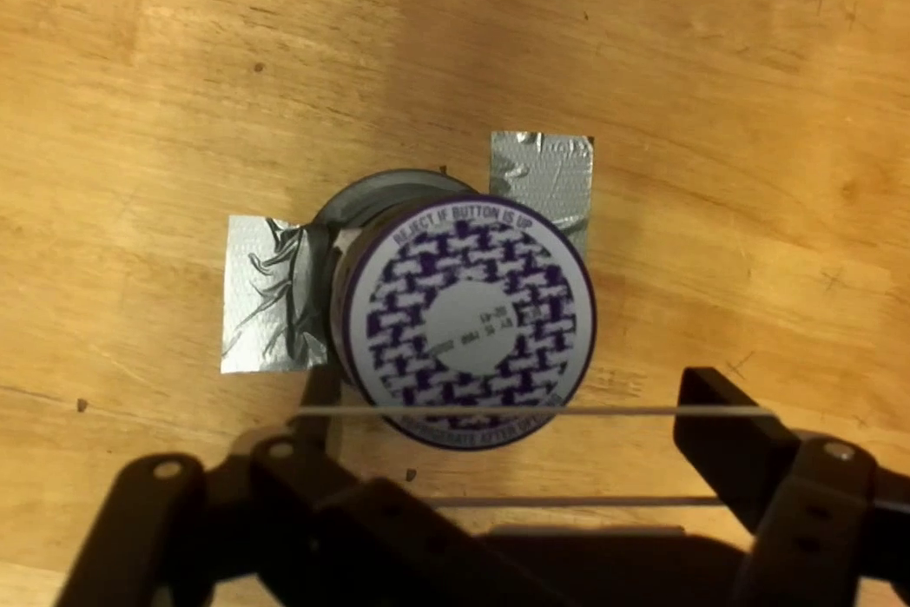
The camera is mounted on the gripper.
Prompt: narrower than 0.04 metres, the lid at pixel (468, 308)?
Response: no

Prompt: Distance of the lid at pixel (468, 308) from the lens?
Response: 0.15 metres

